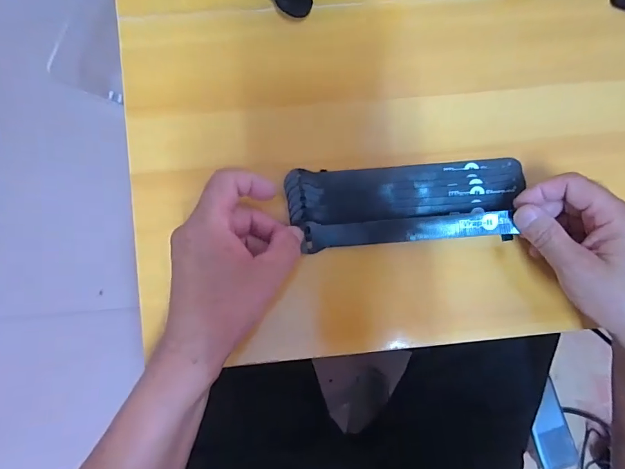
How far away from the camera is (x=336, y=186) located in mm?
342

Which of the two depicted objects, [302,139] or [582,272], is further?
[302,139]

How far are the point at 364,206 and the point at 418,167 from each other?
0.06 meters

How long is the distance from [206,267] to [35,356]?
97.7 centimetres

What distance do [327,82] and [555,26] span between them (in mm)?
216

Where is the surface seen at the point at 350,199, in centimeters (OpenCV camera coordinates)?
(3.4, -3.1, 34.4)

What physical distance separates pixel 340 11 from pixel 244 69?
0.10m

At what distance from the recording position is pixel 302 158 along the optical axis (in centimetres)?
35.3

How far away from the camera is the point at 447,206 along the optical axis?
13.16 inches

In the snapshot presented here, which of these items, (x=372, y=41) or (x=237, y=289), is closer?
(x=237, y=289)

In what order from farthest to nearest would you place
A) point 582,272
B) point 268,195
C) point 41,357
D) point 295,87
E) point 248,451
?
point 41,357 > point 248,451 > point 295,87 > point 268,195 > point 582,272

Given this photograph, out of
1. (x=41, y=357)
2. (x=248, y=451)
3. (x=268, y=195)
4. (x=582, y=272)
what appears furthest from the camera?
(x=41, y=357)

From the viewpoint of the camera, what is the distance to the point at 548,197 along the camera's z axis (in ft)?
0.94

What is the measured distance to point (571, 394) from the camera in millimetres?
574

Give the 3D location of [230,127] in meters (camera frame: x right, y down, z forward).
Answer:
(-0.068, -0.092, 0.350)

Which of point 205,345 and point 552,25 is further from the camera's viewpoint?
point 552,25

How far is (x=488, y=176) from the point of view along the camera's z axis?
32.7cm

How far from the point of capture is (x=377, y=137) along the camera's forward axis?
13.67 inches

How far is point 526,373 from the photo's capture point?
44.9 centimetres

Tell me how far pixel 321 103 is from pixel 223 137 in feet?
0.29

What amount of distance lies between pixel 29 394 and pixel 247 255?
3.252 feet

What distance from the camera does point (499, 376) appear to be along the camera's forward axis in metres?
0.46

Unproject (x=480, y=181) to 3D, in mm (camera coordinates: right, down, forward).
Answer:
(144, -45, 327)
